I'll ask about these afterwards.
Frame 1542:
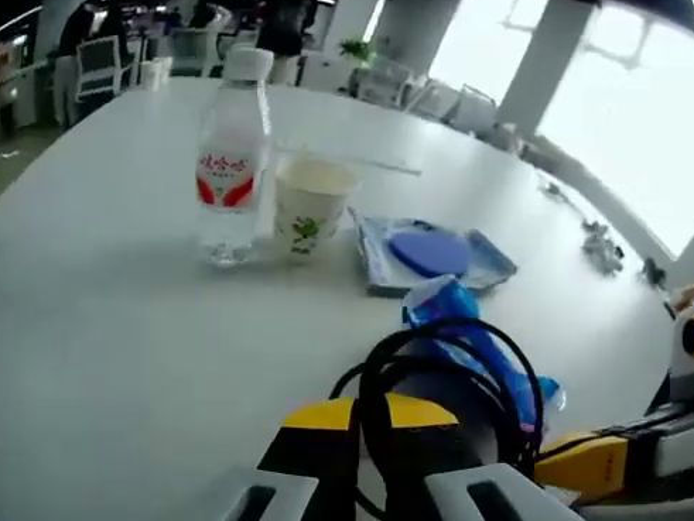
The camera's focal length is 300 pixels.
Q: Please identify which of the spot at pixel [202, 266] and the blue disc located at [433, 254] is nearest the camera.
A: the spot at pixel [202, 266]
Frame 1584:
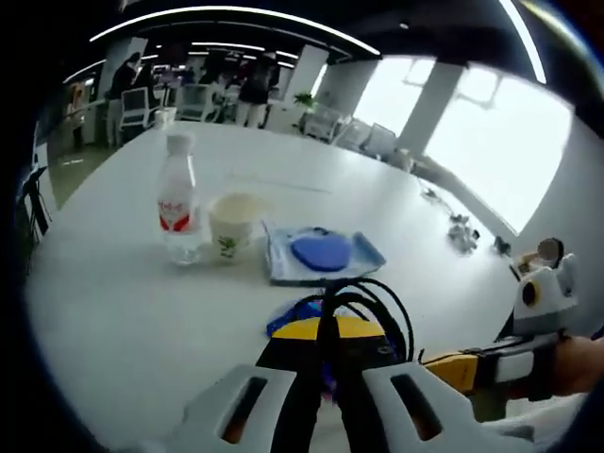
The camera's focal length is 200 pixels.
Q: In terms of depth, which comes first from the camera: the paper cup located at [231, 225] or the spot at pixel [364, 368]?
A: the spot at pixel [364, 368]
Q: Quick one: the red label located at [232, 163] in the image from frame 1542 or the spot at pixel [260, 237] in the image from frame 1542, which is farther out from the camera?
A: the spot at pixel [260, 237] in the image from frame 1542
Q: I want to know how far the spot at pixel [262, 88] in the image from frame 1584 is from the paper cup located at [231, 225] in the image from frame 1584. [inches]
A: about 106.6 inches
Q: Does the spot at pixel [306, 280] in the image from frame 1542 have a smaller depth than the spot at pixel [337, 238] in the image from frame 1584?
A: yes
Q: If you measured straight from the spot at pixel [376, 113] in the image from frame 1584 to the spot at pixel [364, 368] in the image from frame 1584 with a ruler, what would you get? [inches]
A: about 167.9 inches
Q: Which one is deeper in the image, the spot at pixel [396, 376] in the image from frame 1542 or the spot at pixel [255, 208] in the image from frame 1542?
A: the spot at pixel [255, 208] in the image from frame 1542
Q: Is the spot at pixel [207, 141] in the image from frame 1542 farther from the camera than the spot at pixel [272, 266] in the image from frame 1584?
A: no
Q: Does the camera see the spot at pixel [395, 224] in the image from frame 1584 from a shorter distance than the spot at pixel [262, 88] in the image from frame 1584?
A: yes
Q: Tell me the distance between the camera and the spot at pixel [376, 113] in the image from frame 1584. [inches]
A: about 133.8 inches
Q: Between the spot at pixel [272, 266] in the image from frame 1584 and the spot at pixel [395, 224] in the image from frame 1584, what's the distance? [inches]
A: about 16.8 inches
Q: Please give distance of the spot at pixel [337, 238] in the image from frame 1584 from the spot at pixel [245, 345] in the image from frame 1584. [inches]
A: about 10.3 inches
